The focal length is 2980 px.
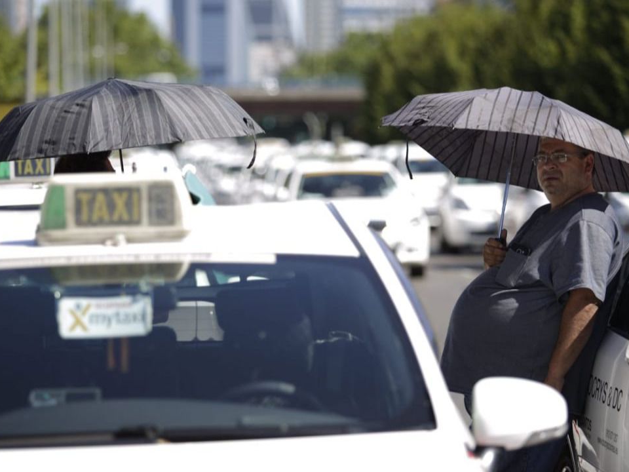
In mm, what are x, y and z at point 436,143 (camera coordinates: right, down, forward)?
(519, -394, 12636)

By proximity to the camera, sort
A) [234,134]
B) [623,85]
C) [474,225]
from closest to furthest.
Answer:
[234,134], [474,225], [623,85]

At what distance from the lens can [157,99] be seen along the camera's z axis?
14.6 m

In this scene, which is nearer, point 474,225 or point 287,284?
point 287,284

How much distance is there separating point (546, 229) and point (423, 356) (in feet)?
11.4

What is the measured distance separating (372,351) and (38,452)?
124cm

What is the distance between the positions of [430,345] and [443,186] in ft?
159

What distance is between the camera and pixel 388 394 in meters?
7.23

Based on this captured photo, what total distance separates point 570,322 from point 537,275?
0.91ft

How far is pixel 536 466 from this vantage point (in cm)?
1076

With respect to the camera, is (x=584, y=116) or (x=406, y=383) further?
(x=584, y=116)

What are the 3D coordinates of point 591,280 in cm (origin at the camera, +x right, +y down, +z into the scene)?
(95, 15, 1017)

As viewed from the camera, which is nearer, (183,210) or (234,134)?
(183,210)

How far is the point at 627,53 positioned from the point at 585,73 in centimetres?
243

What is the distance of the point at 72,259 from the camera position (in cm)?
744

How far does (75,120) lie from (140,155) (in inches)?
648

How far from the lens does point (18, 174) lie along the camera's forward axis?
49.3 ft

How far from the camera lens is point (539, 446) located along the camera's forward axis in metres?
10.8

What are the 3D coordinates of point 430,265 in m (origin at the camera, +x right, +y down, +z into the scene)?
(1.83, 0.46, 46.86)

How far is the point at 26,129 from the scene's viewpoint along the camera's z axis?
13703mm

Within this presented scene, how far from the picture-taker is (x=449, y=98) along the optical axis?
462 inches

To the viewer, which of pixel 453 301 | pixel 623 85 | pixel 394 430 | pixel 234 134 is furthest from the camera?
pixel 623 85

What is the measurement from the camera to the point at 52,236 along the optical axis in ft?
24.8
